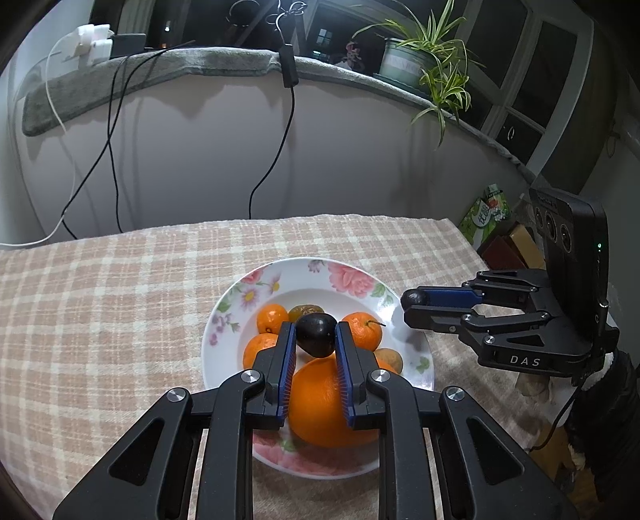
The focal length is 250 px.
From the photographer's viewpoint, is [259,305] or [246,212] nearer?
[259,305]

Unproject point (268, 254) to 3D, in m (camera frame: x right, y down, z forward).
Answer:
(-0.049, -0.012, 0.257)

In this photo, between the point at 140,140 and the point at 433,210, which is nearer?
the point at 140,140

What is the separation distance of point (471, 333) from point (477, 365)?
0.142 metres

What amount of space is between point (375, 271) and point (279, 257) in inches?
4.40

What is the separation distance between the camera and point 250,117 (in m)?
0.315

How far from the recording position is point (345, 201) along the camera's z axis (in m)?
0.523

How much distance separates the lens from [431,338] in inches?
9.30

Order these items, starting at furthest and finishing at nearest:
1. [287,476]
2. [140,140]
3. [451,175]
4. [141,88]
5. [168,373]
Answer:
[451,175] → [140,140] → [141,88] → [168,373] → [287,476]

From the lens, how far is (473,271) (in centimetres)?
34.9

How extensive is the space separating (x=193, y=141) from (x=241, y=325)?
301 mm

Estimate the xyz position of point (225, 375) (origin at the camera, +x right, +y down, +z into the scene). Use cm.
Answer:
(-5.9, 7.2, 14.2)

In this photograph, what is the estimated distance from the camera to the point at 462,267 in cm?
34.6

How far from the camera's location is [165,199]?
1.188 ft

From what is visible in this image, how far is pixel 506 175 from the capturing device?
0.637m

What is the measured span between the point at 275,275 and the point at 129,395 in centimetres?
15.8

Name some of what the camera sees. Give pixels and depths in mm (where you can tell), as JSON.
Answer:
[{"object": "floral plate", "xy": [303, 267], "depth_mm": 216}, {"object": "potted plant", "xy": [423, 64]}]

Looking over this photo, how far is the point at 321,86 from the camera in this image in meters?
0.309
